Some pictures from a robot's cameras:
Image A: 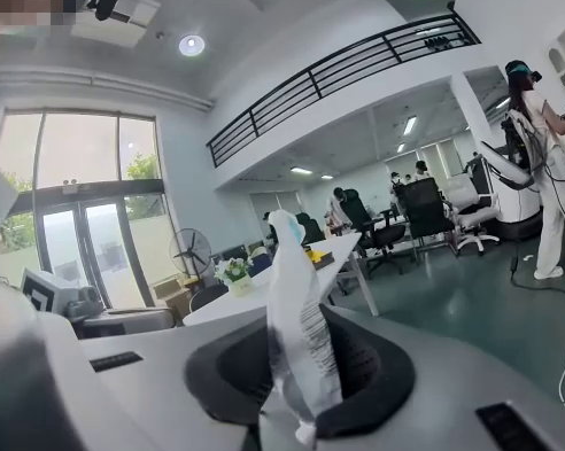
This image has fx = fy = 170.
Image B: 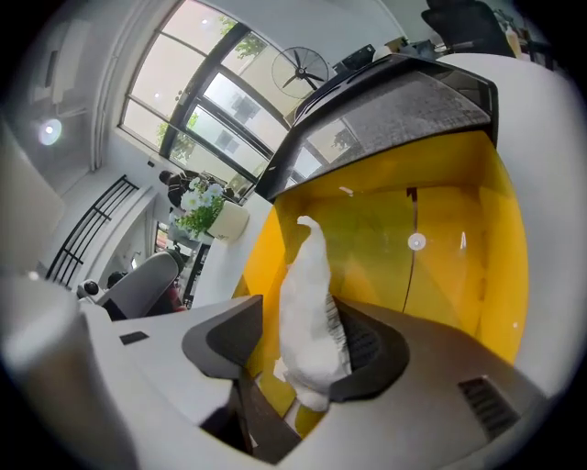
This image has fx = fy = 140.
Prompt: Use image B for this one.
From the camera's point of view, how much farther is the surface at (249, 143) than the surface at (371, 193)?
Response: about 8.7 ft

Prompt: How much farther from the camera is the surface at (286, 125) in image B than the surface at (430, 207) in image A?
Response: 2.8 ft

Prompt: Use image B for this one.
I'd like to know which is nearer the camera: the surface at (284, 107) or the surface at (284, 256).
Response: the surface at (284, 256)

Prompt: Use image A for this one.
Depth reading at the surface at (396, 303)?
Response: about 4.3 ft

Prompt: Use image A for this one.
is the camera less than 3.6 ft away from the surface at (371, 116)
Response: no

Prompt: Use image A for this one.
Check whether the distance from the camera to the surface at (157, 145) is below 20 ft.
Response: yes

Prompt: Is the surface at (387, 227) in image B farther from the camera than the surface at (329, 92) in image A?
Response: no

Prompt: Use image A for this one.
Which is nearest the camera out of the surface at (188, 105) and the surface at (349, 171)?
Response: the surface at (188, 105)

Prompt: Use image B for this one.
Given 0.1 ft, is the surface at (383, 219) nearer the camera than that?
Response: no

